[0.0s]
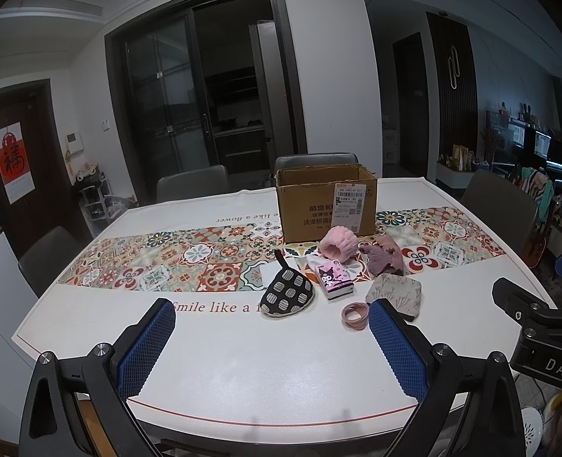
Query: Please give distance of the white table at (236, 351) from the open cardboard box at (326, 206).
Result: 35.7 cm
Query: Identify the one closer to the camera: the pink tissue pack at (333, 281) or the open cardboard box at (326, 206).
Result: The pink tissue pack
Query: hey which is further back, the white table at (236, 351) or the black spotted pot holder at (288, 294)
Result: The black spotted pot holder
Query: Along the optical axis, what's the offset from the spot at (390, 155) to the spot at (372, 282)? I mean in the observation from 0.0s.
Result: -306.0 cm
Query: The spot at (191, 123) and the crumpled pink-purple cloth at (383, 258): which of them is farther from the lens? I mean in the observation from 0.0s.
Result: The spot at (191, 123)
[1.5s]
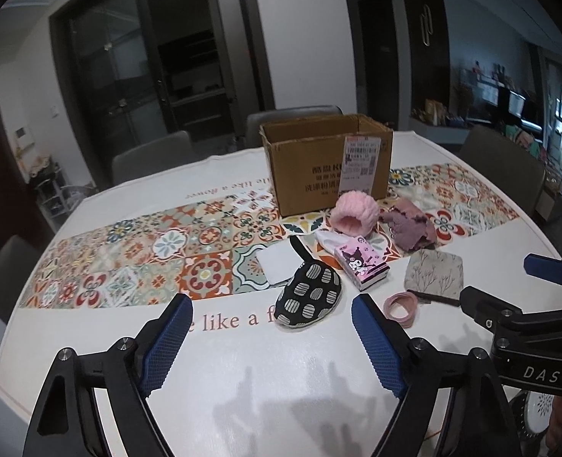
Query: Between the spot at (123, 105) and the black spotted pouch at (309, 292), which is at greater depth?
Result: The spot at (123, 105)
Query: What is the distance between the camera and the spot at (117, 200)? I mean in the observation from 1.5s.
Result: 65.2 cm
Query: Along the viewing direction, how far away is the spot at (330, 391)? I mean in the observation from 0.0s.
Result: 25.6 cm
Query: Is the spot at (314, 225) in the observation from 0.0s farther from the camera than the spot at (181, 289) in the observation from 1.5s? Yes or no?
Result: Yes
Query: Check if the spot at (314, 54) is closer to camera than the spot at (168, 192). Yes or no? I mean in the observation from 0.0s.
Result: No
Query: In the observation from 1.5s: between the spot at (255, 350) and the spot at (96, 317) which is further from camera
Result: The spot at (96, 317)
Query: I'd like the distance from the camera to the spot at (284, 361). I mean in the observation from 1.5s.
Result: 24.5 cm
